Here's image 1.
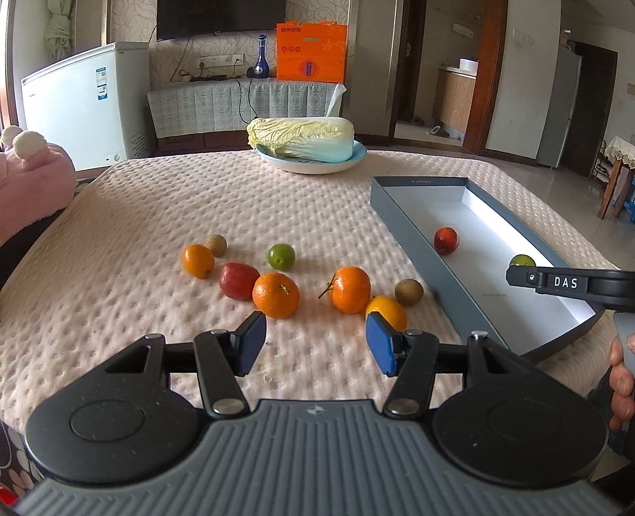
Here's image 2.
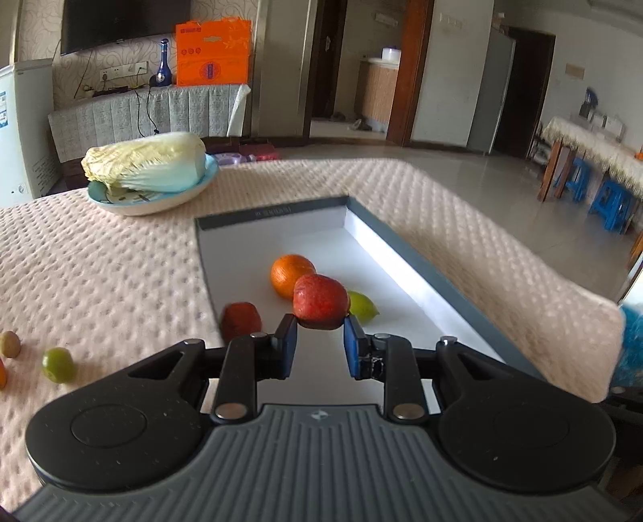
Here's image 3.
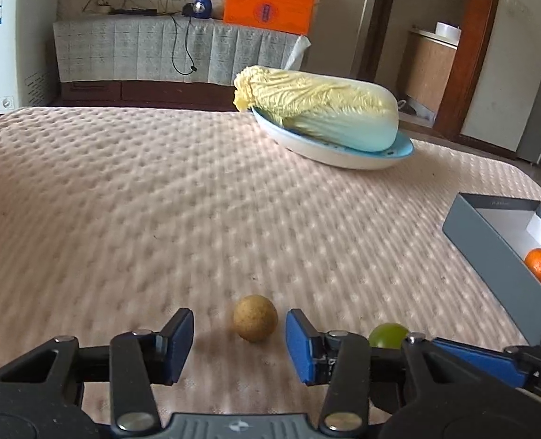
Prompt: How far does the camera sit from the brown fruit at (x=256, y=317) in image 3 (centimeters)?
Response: 16.7 centimeters

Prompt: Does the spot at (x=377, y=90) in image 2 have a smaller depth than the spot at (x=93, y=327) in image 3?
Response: no

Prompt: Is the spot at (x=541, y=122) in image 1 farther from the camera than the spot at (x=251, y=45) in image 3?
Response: yes

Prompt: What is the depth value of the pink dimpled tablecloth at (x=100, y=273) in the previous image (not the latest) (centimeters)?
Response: 24.4 centimeters

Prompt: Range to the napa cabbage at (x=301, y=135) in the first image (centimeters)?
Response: 48.5 centimeters

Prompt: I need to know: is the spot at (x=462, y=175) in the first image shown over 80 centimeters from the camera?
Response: no

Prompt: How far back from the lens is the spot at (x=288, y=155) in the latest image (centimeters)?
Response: 37.4 centimeters

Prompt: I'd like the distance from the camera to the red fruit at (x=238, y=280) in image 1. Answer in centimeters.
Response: 24.3 centimeters

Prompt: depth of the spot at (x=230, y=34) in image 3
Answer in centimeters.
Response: 145.0 centimeters

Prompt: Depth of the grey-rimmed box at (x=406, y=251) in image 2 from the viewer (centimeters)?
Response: 26.3 centimeters

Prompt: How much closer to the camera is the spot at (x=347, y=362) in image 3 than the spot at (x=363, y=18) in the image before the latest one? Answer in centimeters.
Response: 259.3 centimeters

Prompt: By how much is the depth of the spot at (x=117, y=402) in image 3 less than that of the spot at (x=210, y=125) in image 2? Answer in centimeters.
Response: 143.8 centimeters

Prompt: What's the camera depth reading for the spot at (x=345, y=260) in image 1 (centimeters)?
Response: 31.0 centimeters

